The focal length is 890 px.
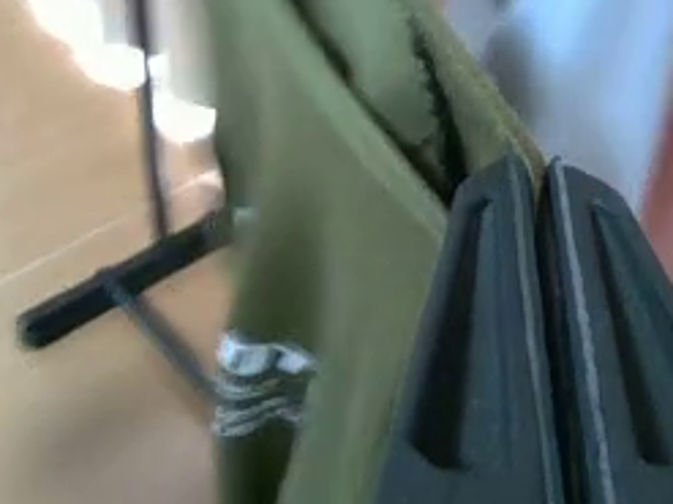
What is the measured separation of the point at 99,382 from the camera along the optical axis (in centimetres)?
108.2

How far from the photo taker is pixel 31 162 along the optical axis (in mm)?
1312

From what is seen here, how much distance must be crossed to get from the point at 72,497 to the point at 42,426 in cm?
9.8

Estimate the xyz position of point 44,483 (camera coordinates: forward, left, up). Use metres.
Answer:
(1.010, 0.304, -0.246)

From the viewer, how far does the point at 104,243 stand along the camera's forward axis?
121.2 centimetres

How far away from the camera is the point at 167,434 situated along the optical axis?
1037mm

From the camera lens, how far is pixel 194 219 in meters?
1.240

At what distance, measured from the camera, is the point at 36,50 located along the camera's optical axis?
147.1 cm

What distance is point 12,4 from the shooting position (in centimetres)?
154.7

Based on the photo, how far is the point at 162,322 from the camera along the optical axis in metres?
1.135

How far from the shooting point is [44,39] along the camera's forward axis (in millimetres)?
1487

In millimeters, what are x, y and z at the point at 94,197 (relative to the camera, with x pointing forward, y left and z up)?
(1266, 320, 75)

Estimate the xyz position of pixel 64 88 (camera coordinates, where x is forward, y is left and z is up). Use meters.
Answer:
(1.411, 0.402, 0.248)
